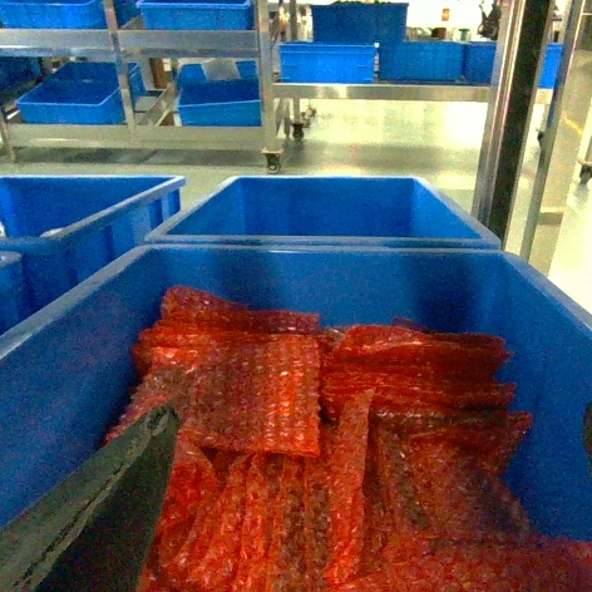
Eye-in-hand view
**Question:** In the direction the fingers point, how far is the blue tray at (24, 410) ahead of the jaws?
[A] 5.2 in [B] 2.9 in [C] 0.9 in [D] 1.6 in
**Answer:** [A]

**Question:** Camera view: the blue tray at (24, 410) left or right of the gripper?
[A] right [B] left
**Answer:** [B]

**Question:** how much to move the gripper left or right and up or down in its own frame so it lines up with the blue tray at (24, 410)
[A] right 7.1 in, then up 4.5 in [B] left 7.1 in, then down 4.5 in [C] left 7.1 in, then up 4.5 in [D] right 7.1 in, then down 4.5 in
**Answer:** [B]

